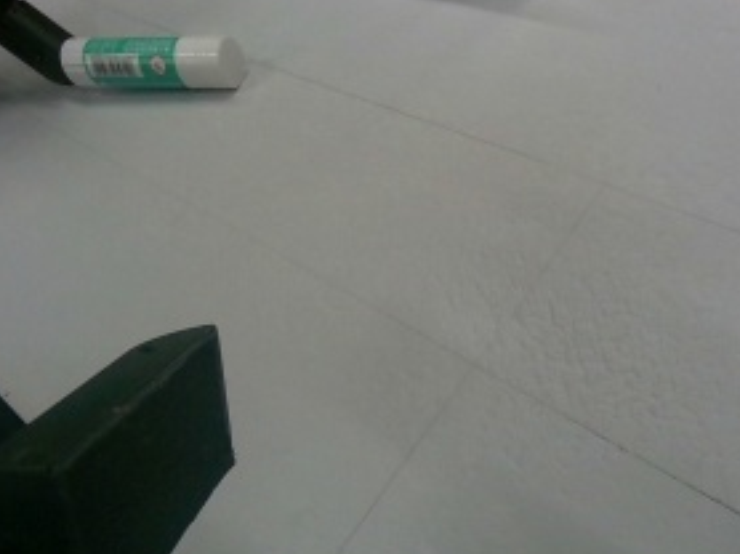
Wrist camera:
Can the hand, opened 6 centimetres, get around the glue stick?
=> Yes
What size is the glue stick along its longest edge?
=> 9.7 centimetres
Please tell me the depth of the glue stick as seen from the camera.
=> 30.0 centimetres
